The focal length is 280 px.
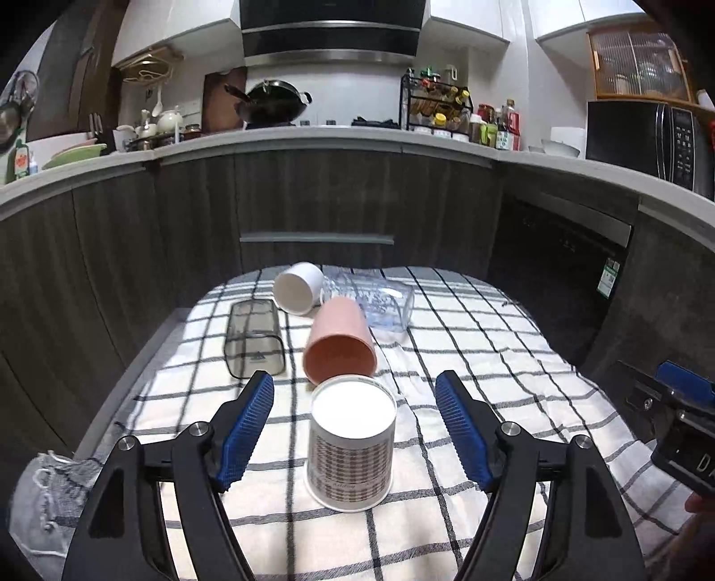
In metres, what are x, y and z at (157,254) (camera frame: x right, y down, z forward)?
(-0.839, -0.210, 0.939)

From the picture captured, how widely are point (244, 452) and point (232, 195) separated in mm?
1025

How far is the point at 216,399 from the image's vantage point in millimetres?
254

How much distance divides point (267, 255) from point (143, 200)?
58.2 cm

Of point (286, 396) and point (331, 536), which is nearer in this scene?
point (331, 536)

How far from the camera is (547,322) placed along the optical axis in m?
0.667

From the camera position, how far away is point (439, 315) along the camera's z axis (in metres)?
0.433

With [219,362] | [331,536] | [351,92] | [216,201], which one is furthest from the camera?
[351,92]

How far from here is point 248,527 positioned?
143 millimetres

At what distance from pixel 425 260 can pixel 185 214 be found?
0.989 meters

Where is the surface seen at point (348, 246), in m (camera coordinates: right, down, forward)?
(-0.023, -0.213, 1.018)

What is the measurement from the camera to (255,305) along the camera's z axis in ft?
1.080

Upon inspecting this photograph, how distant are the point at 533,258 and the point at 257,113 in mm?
1204

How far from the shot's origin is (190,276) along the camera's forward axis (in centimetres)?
104.9

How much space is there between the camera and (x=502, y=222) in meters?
0.906

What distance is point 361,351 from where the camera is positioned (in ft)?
0.901

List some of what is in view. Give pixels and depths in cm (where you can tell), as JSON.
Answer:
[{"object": "smoky square tumbler", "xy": [254, 338], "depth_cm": 27.8}, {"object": "white cup", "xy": [298, 288], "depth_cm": 39.3}, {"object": "pink cup", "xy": [340, 347], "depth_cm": 27.5}, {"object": "clear glass jar", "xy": [380, 304]}, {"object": "checked cloth", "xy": [469, 340], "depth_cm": 37.6}, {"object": "houndstooth paper cup", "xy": [352, 445], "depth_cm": 13.6}]

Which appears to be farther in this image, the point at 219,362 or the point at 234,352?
the point at 219,362
